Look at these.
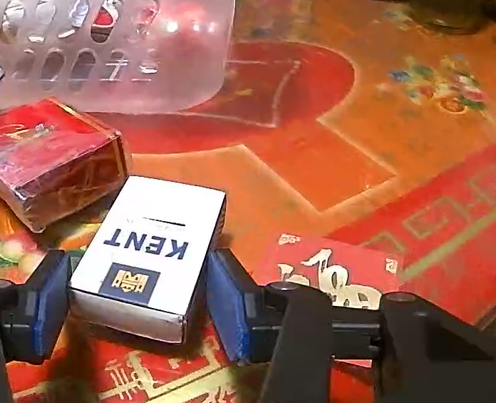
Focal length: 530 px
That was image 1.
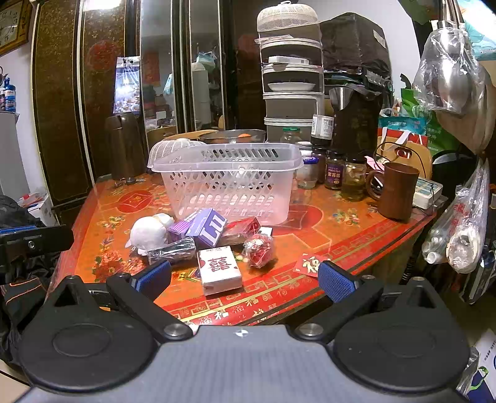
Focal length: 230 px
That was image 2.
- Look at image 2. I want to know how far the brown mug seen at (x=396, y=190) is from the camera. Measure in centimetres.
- Depth: 41.1 cm.
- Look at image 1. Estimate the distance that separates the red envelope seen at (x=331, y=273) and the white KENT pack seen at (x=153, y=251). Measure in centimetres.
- approx 7.2 cm
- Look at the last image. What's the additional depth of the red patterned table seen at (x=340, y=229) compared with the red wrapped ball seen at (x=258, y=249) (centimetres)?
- Close to 10.2 cm.
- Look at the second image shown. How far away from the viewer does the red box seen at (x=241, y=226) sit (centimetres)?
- The red box seen at (x=241, y=226) sits about 37.5 cm away.
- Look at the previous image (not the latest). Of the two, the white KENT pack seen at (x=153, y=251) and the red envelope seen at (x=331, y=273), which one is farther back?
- The farther one is the red envelope.
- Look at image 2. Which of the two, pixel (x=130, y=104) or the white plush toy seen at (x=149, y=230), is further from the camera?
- Probably pixel (x=130, y=104).
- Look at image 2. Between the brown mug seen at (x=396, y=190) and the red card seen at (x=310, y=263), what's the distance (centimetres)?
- Roughly 26.0 cm.
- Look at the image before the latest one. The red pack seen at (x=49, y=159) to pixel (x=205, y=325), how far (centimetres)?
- The distance is about 8.3 cm.
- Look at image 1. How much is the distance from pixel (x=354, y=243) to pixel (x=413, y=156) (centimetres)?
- It's about 6.9 cm.
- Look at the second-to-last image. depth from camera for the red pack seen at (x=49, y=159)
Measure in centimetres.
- Around 18.5 cm.
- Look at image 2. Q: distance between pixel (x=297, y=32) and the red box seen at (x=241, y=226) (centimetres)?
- It's about 70.3 cm.
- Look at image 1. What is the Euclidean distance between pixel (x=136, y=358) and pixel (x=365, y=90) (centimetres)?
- About 20.3 cm apart.
